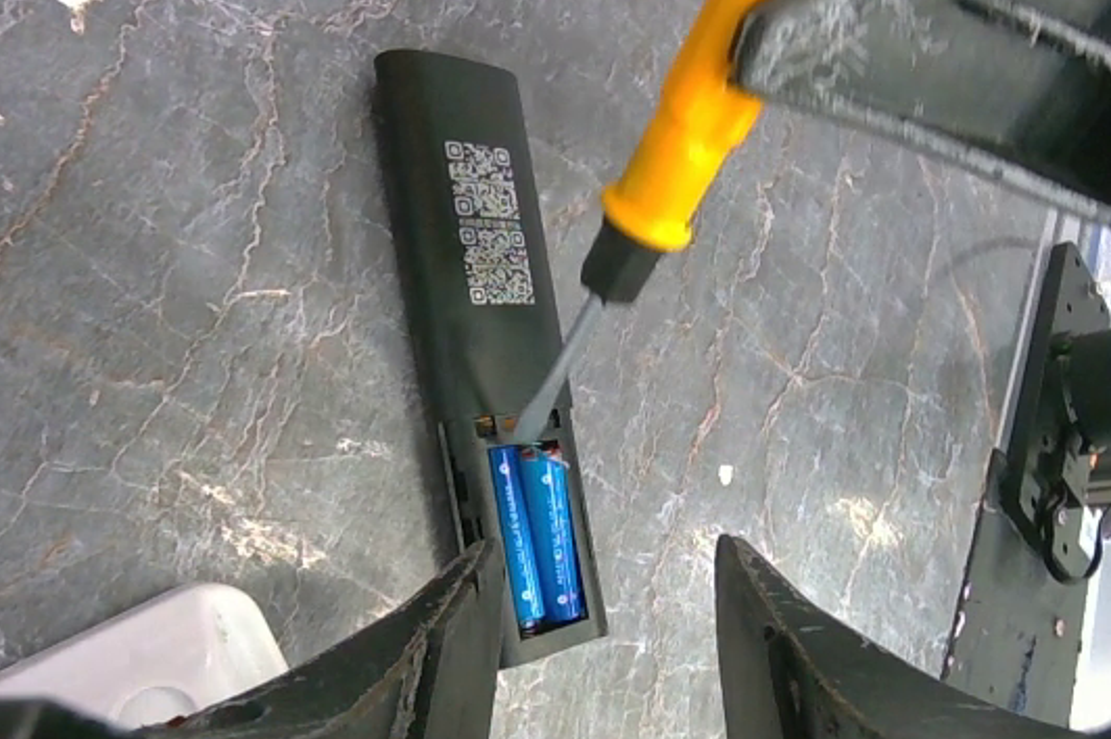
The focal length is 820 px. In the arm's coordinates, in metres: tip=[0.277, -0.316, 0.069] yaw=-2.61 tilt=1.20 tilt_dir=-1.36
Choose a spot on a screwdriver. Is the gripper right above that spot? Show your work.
Screwdriver: pixel (704, 117)
Going straight down, the gripper lands at: (445, 581)
Gap right in the image ≈ -0.005 m, ignoring height (the point only appears right of the landing spot because of the viewpoint)
Gap up in the image ≈ 0.071 m
Image right, in the arm's axes = (cos(yaw), sin(yaw)) = (cos(-2.61), sin(-2.61)) = (-0.862, -0.507)
Image up, in the arm's axes = (-sin(yaw), cos(yaw)) = (0.507, -0.862)
Move = gap right × image right + gap up × image up = -0.005 × (-0.862, -0.507) + 0.071 × (0.507, -0.862) = (0.040, -0.059) m
New position = tip + move = (0.277, -0.316) + (0.040, -0.059) = (0.317, -0.375) m
Length of the move = √(0.040² + (-0.059)²) = 0.071 m
Lined up (within 0.02 m)? 0.071 ≥ 0.02, so no
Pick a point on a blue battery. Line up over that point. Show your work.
Blue battery: pixel (525, 583)
Going straight down, the gripper lands at: (445, 581)
Gap right in the image ≈ 0.015 m
Gap up in the image ≈ 0.000 m
Image right, in the arm's axes = (cos(yaw), sin(yaw)) = (cos(-2.61), sin(-2.61)) = (-0.862, -0.507)
Image up, in the arm's axes = (-sin(yaw), cos(yaw)) = (0.507, -0.862)
Move = gap right × image right + gap up × image up = 0.015 × (-0.862, -0.507) + 0.000 × (0.507, -0.862) = (-0.013, -0.008) m
New position = tip + move = (0.277, -0.316) + (-0.013, -0.008) = (0.264, -0.324) m
Length of the move = √((-0.013)² + (-0.008)²) = 0.015 m
Lined up to begin with (within 0.02 m)? 0.015 < 0.02, so yes
